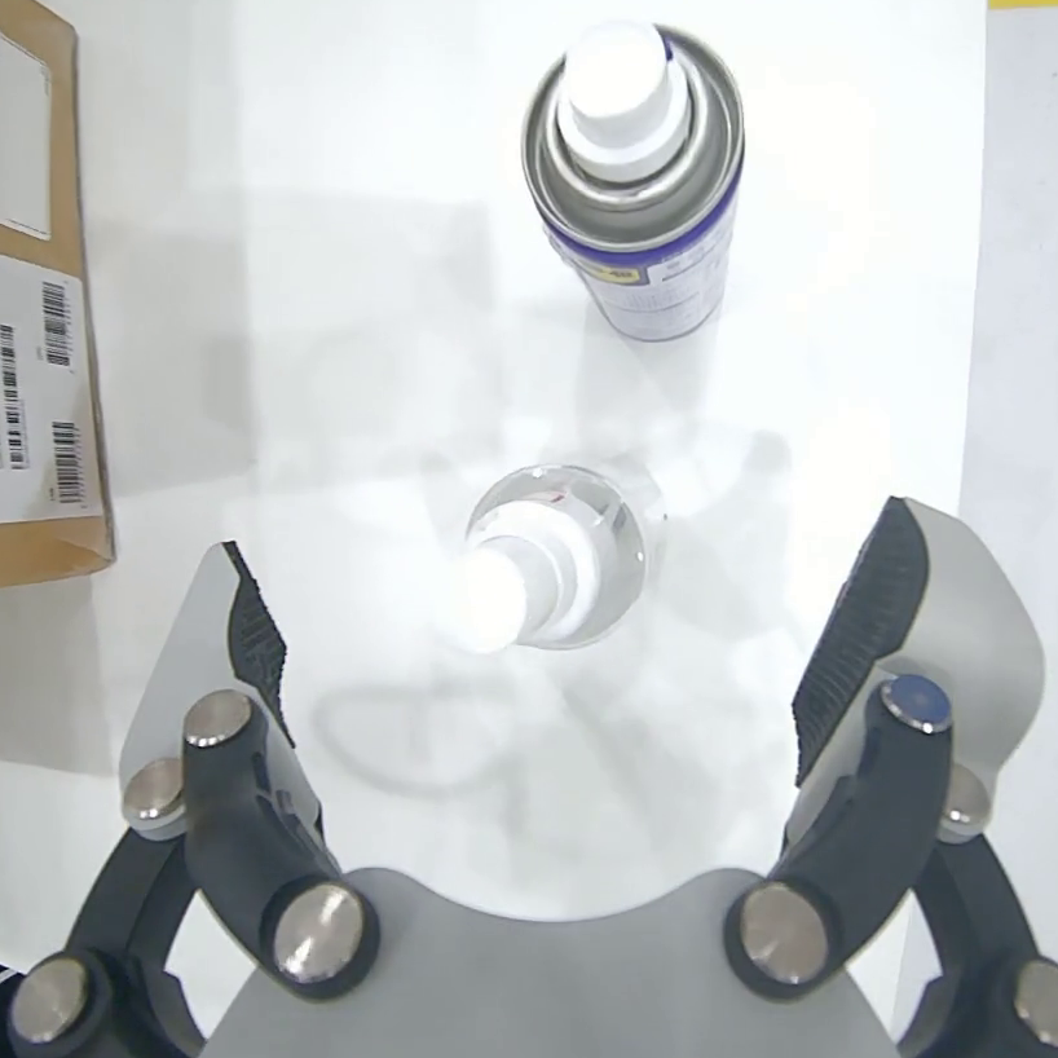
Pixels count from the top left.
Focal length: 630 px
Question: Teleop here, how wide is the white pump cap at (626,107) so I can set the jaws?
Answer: 2.3 centimeters or so.

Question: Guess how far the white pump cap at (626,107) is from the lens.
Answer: The depth is 10.1 centimeters.

